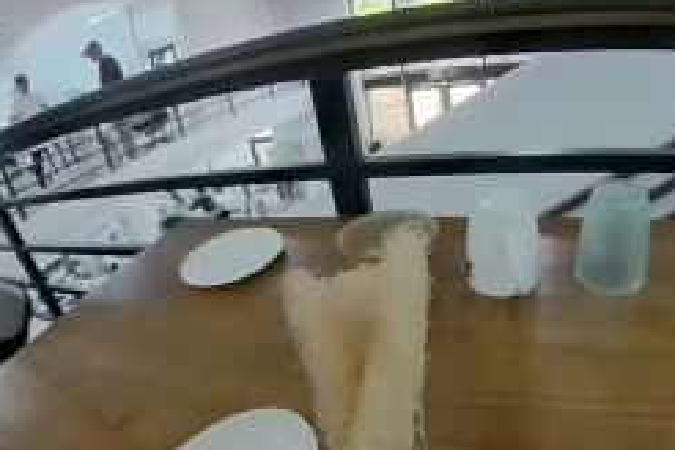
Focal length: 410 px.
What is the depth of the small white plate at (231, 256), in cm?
57.9
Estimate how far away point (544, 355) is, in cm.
34.1
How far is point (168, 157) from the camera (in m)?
3.712
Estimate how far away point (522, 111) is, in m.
1.733
